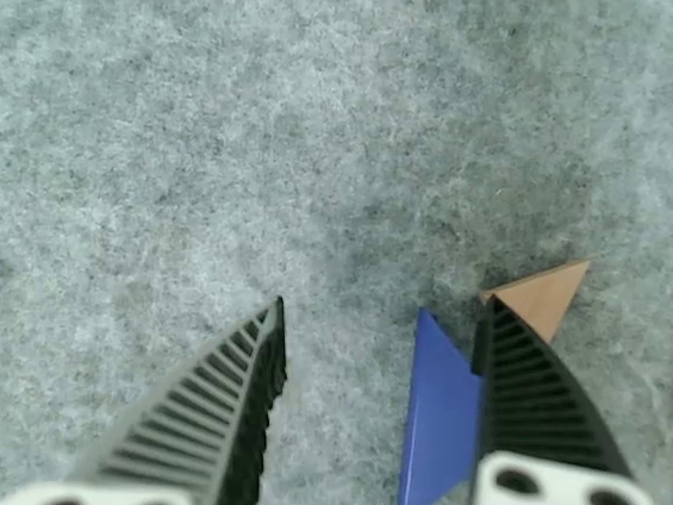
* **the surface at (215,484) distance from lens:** 3.1 inches.
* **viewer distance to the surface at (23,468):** 6.9 inches.
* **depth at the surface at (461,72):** 6.6 inches.
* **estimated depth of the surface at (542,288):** 6.2 inches.
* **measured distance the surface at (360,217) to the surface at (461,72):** 2.2 inches.
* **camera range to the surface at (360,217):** 6.7 inches.
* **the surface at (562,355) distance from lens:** 6.6 inches.
